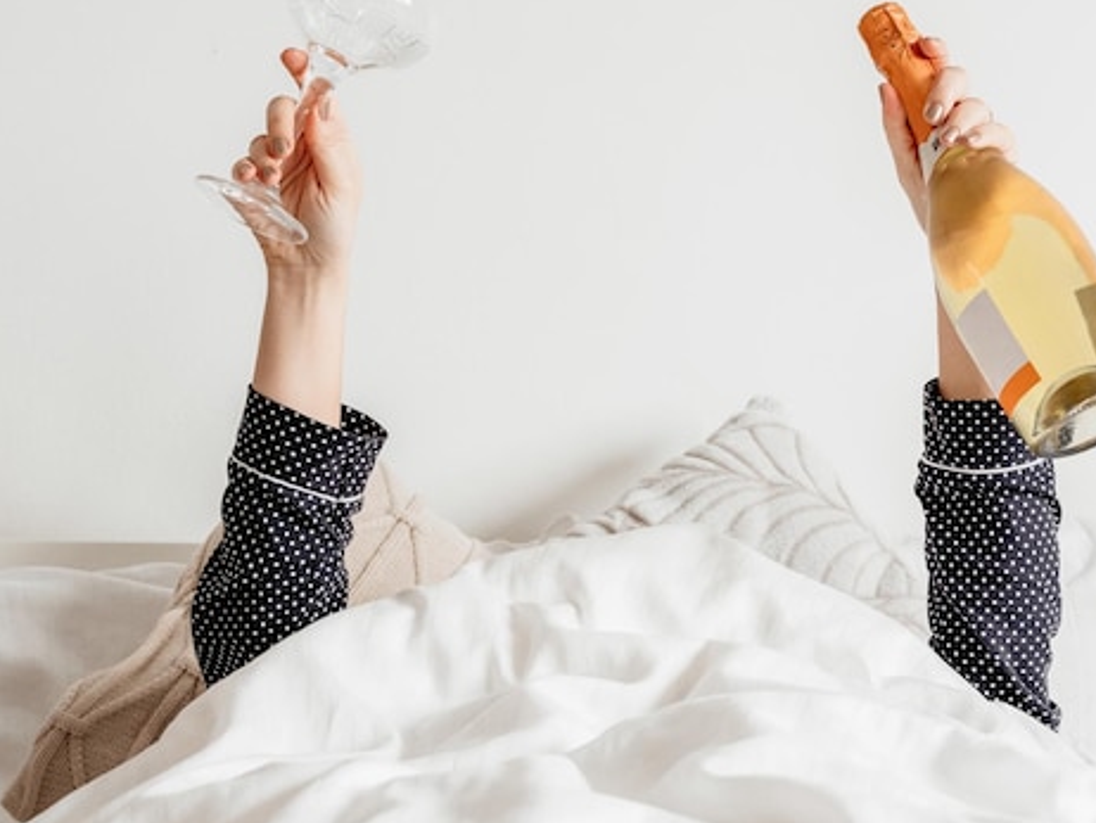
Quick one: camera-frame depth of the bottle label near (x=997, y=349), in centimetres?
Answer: Approx. 156.5 centimetres
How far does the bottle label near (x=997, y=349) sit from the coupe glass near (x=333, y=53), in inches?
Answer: Approx. 18.1 inches
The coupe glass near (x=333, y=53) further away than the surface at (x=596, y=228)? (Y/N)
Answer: N
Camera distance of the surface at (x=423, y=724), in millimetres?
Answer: Approx. 1625 millimetres
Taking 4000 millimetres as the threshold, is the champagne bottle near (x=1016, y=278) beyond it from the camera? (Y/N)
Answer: N
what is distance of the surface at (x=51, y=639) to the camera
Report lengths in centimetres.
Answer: Approx. 207.2 centimetres
